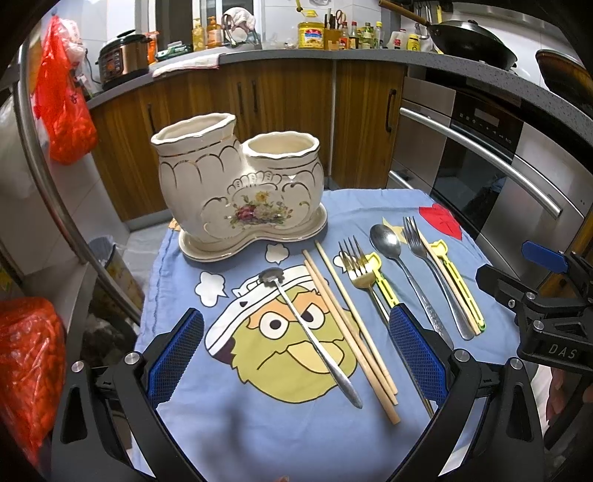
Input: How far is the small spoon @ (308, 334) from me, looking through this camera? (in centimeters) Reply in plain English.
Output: 19.5cm, roughly.
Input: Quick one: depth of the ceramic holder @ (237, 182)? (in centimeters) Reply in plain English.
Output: 20.1cm from the camera.
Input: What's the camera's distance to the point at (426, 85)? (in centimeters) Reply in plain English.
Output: Looks like 42.6cm.
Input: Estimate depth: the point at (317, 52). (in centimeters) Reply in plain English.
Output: I'd estimate 73.1cm.
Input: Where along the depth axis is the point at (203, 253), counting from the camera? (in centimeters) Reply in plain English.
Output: It's 24.4cm away.
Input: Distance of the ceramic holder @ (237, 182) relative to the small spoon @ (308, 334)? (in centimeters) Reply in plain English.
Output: Roughly 15.3cm in a straight line.
